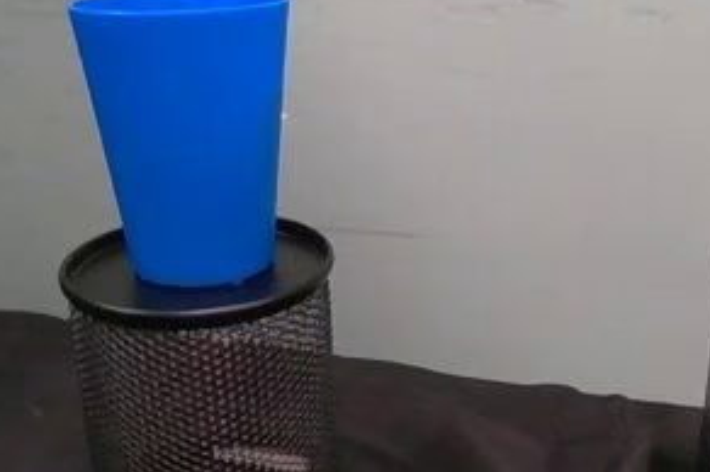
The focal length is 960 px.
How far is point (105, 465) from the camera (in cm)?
29.7
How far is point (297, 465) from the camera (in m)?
0.296
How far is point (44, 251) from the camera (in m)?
0.842
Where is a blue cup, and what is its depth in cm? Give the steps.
Pixel: (183, 64)
Edges: (100, 137), (278, 137)
Size in the image = 278 - 100 = 178 px
Actual size ≈ 5.0 cm
Depth = focal length · actual size / size in the image = 960 · 5.0 / 178 = 27.0 cm
